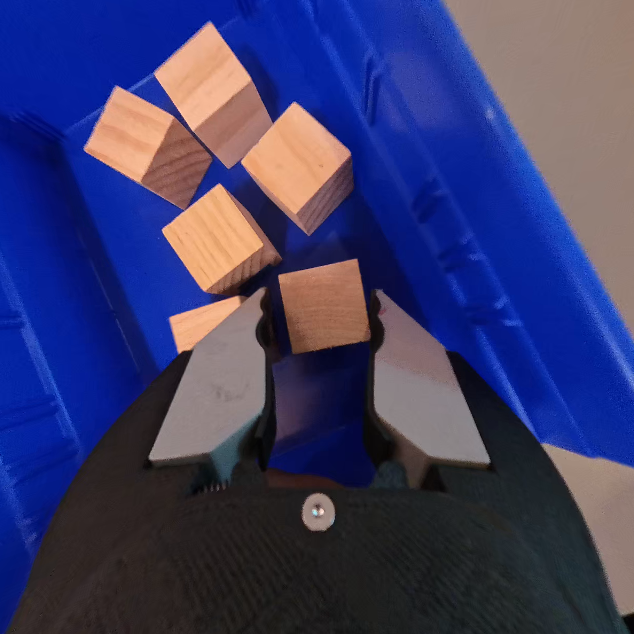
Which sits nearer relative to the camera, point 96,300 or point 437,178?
point 437,178

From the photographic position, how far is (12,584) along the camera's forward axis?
10.7cm

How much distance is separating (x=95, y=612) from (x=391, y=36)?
14.1cm

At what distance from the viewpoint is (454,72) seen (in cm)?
6.8

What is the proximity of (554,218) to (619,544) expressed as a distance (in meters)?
0.200

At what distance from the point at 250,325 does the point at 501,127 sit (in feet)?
0.299

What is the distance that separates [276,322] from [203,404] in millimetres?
100

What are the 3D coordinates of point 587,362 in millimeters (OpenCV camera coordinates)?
(68, 11, 69)

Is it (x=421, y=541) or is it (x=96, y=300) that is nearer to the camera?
(x=421, y=541)

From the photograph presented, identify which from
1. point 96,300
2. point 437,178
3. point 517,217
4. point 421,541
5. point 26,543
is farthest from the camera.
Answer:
point 96,300

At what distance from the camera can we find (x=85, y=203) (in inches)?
7.77

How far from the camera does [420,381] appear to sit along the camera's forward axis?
0.081 meters

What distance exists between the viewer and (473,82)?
0.214 feet

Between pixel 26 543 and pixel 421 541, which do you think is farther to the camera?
pixel 26 543

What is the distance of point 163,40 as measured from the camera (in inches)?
6.88

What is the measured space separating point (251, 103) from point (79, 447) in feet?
0.645

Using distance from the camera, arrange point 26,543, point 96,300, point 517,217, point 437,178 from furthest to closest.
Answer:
point 96,300 > point 26,543 > point 437,178 > point 517,217

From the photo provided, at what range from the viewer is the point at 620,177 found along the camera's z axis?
14.8 centimetres

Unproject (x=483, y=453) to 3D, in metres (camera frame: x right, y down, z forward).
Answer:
(0.037, 0.031, 0.063)

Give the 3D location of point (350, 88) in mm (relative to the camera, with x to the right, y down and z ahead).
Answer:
(14, -98, 120)

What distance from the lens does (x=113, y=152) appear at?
5.88 inches

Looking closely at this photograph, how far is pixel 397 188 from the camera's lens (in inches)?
4.78

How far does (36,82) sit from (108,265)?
0.358 feet
